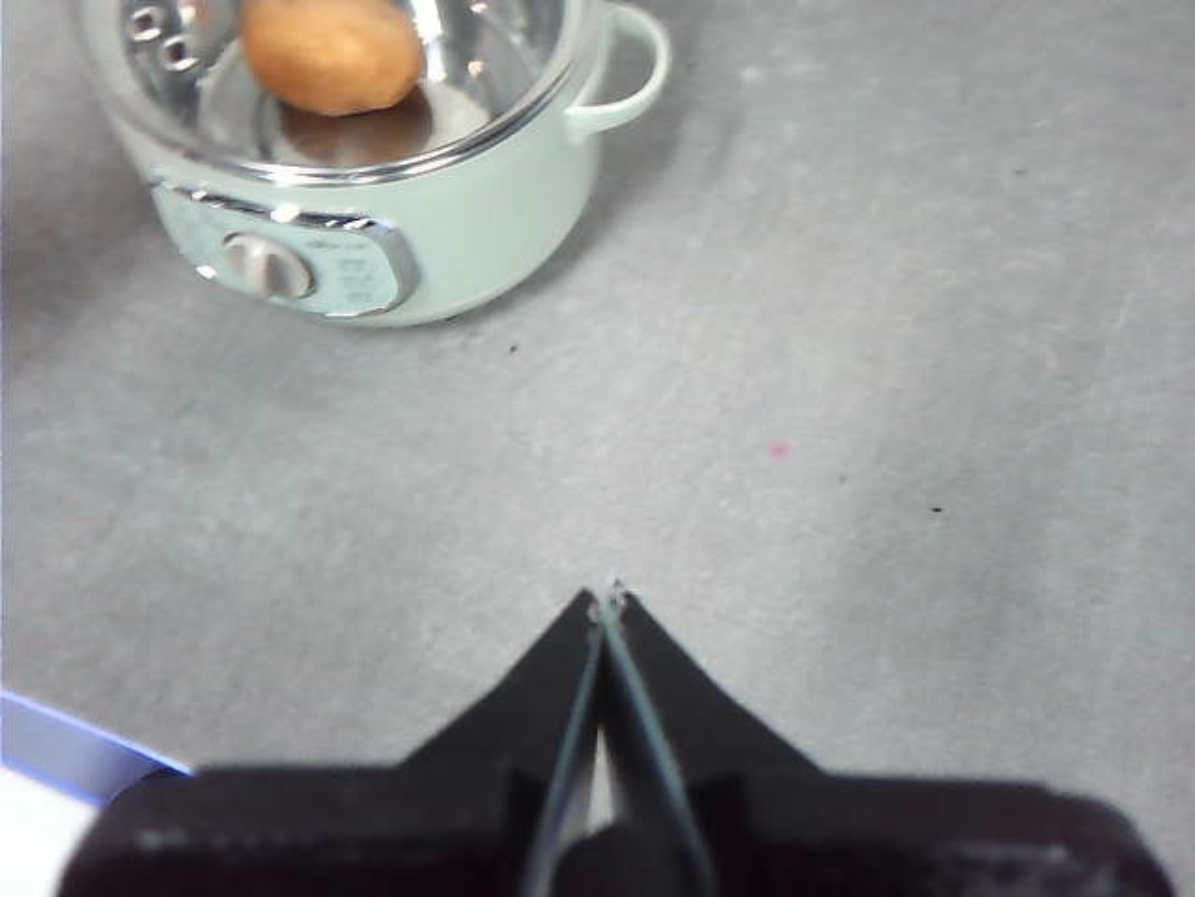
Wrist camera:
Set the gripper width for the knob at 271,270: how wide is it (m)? ~0.026 metres
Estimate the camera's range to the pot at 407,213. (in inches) ~14.6 inches
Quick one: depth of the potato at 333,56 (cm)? ~40.8 centimetres
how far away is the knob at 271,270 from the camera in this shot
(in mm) ~383 millimetres
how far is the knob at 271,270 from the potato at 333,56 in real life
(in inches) ~4.4 inches
